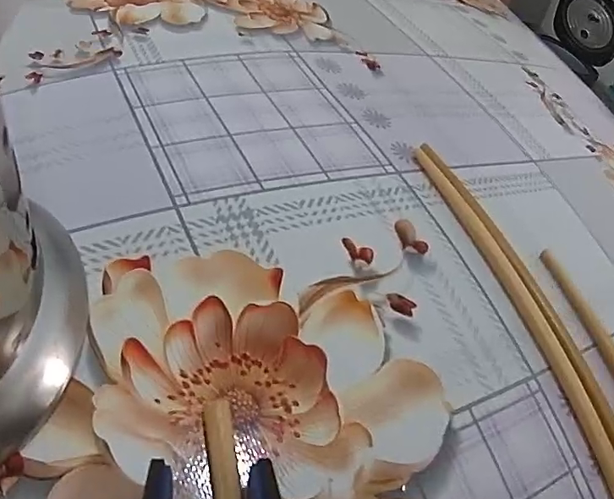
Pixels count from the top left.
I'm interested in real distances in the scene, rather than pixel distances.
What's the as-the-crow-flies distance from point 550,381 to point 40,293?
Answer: Roughly 17.0 cm in a straight line.
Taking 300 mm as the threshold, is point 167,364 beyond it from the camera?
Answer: no
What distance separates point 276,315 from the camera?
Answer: The camera is 15.8 cm from point 276,315.
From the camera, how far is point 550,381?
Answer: That's 17.0 cm.
